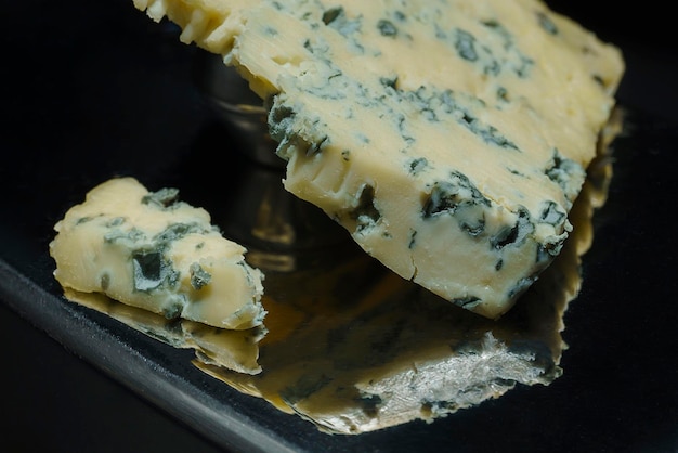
How far is the spot at pixel (34, 294) from the small cheese piece at (156, 256)? I need it in cm.
2.6 cm.

does the camera sit more than 70 cm from the spot at pixel (247, 167)
No.

Is the spot at pixel (34, 294) located more distant from the camera compared to the spot at pixel (636, 170)?
No.

Where along the depth axis is the small cheese piece at (156, 256), counting from the camera? I need it in cm.
32.1 cm.

